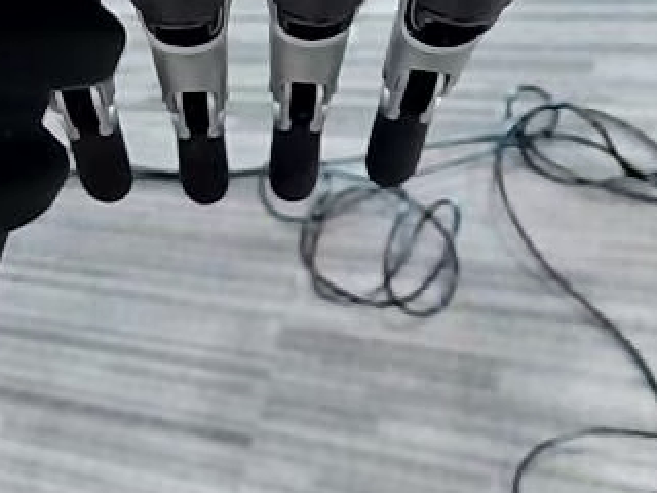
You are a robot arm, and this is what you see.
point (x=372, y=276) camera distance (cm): 69.9
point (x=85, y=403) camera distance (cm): 65.7
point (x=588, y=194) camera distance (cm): 71.7
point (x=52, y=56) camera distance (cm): 6.1
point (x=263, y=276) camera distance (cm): 71.4
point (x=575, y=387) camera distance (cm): 61.5
